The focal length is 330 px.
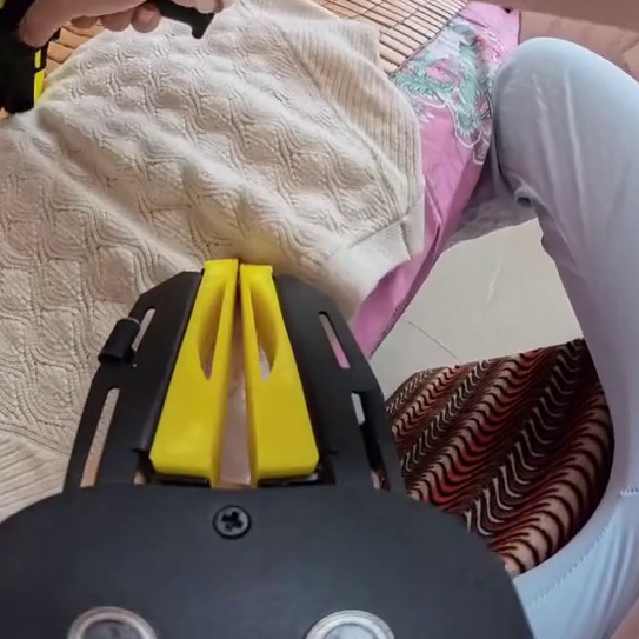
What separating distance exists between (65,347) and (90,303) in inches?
1.13

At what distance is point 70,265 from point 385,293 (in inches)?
8.23

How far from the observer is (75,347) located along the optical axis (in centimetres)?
14.6

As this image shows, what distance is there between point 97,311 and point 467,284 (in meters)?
1.04

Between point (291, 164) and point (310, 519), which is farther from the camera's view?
point (291, 164)

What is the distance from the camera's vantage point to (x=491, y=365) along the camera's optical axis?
1.642ft

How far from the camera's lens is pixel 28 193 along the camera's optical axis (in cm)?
14.7

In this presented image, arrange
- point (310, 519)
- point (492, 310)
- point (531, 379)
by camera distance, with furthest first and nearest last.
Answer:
1. point (492, 310)
2. point (531, 379)
3. point (310, 519)

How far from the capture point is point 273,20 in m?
0.23

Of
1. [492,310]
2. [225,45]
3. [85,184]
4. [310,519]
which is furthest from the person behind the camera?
[492,310]

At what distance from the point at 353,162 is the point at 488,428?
0.35 m

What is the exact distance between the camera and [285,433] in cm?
7.2

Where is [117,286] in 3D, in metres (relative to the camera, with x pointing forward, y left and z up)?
(0.156, 0.108, 0.015)

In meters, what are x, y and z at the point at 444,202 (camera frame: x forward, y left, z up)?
(0.281, -0.116, 0.099)

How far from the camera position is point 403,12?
1.037ft

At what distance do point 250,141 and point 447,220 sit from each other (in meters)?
0.20

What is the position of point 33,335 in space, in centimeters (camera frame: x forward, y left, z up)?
(14.0, 15.6, -1.6)

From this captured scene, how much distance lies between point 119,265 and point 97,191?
5.8cm

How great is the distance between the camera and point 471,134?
0.31 metres

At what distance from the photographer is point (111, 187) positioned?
16.6cm

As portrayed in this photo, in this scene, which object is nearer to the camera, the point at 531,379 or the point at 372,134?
the point at 372,134

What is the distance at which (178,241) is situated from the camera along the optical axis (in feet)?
0.57

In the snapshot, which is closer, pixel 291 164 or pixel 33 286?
pixel 33 286
